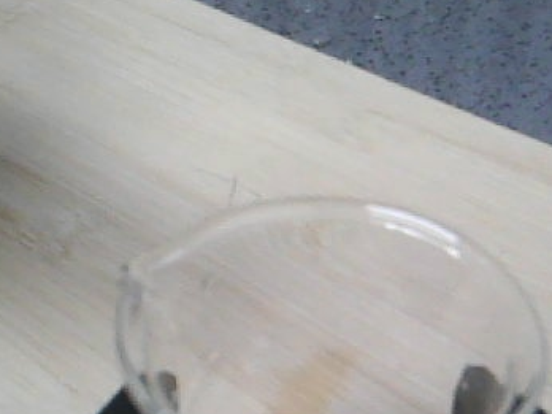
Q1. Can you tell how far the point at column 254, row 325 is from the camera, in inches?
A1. 5.7 inches

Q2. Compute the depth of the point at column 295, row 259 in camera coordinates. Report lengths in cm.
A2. 13.8 centimeters

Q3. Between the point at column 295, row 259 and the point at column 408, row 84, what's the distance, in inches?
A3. 6.0 inches

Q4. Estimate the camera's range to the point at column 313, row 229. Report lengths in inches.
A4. 5.3 inches

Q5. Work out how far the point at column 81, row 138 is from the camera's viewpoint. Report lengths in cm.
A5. 22.0 centimeters

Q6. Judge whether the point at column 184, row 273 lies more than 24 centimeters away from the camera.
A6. no

